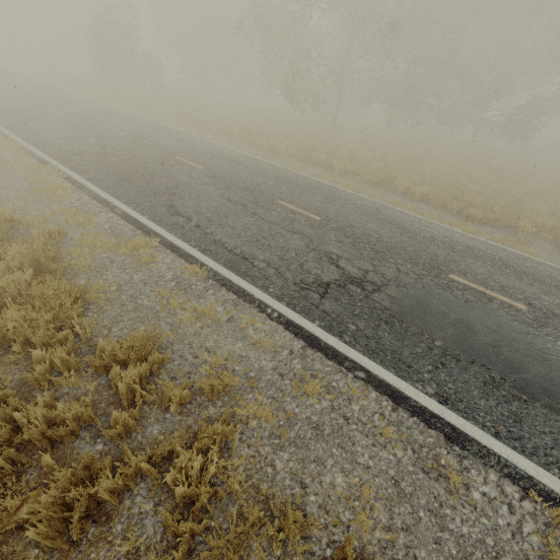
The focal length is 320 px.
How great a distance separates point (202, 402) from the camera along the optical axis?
3815 mm

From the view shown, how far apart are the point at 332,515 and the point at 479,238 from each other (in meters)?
9.18

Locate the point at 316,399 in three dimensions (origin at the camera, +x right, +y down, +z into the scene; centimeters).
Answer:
(48, 156, 406)

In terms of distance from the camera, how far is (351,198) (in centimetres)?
1072

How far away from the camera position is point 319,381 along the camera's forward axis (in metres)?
4.31

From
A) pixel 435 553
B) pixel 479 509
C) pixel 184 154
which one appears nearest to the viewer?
pixel 435 553

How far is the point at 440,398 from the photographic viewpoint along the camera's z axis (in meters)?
4.13

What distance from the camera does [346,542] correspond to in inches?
102

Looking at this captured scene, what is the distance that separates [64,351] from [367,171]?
43.6 feet

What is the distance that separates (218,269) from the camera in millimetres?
6041

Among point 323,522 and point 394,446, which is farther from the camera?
point 394,446

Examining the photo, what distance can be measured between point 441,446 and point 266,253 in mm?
4482

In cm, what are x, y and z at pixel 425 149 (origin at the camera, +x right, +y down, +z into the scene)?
(998, -894, 2173)

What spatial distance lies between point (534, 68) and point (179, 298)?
112ft

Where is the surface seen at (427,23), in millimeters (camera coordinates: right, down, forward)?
(9809, -17056, 21259)

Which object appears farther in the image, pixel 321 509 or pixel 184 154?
pixel 184 154

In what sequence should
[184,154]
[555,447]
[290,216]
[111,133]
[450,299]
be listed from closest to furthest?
[555,447] < [450,299] < [290,216] < [184,154] < [111,133]

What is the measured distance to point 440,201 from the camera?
12.1 m

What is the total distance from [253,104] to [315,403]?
110 feet

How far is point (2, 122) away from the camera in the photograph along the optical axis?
12.7 metres

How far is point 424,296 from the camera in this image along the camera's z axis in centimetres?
603
